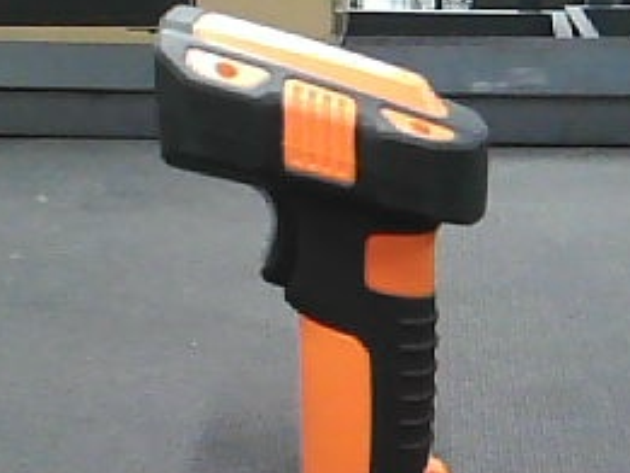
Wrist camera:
[request] Along the viewing direction, how far away is point [187, 37]?
(A) 89.2 centimetres
(B) 35.0 centimetres
(C) 55.8 centimetres
(D) 21.9 centimetres
[reply] B
[request] farther from camera: point [49, 319] or point [148, 392]?
(A) point [49, 319]
(B) point [148, 392]
[reply] A
[request] Estimate depth: point [609, 442].
(A) 48.7 centimetres
(B) 23.3 centimetres
[reply] A
[request] What's the camera depth reading for point [177, 269]?
(A) 117.3 centimetres
(B) 41.7 centimetres
(C) 196.7 centimetres
(D) 69.9 centimetres
[reply] D
[request] What's the distance between point [177, 269] and point [49, 319]?
(A) 15.3 centimetres
(B) 25.2 centimetres
(C) 9.3 centimetres
[reply] C
